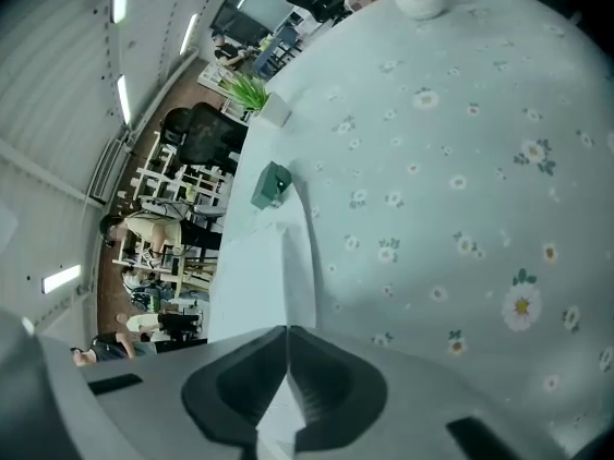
the stapler - width - 31 millimetres.
shallower of the paper and the stapler - The stapler.
